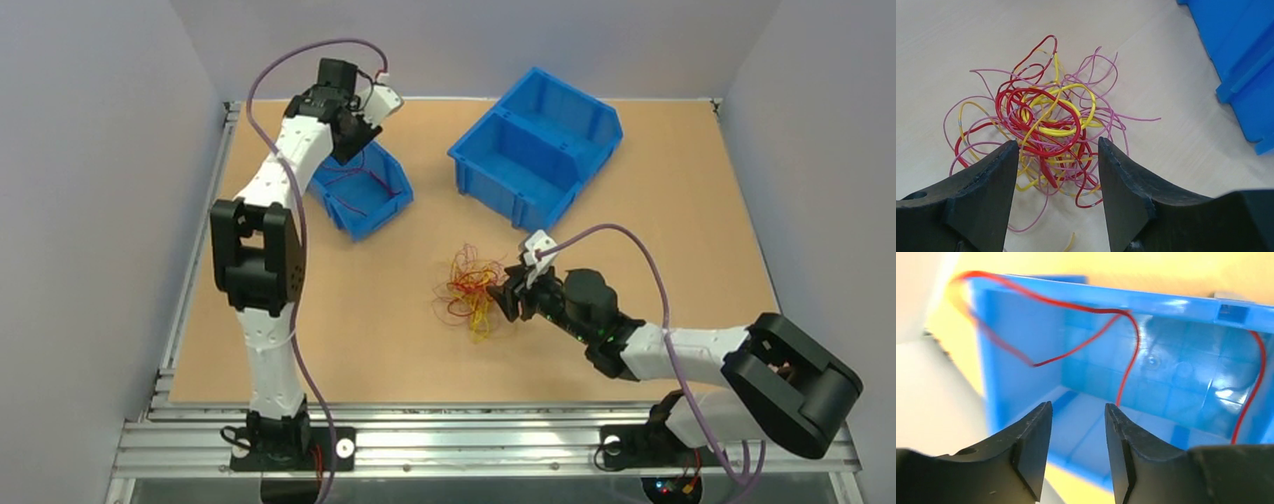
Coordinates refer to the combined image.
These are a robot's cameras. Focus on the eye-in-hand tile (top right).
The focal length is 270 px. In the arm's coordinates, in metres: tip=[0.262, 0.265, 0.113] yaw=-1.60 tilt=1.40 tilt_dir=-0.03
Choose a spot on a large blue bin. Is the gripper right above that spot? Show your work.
Large blue bin: pixel (1241, 28)
Spot straight below the gripper: (1063, 186)
Error right in the picture ≈ 0.155 m
Error up in the picture ≈ 0.114 m
Picture right, in the arm's axes = (cos(yaw), sin(yaw)) = (cos(-1.60), sin(-1.60)) = (-0.029, -1.000)
Picture up, in the arm's axes = (-sin(yaw), cos(yaw)) = (1.000, -0.029)
Move = error right · picture right + error up · picture up = 0.155 · (-0.029, -1.000) + 0.114 · (1.000, -0.029) = (0.110, -0.158) m
Goal = tip + move = (0.262, 0.265) + (0.110, -0.158) = (0.372, 0.107) m
Distance to move = √(0.110² + (-0.158)²) = 0.193 m
Lined up (within 0.02 m)? 0.193 ≥ 0.02, so no
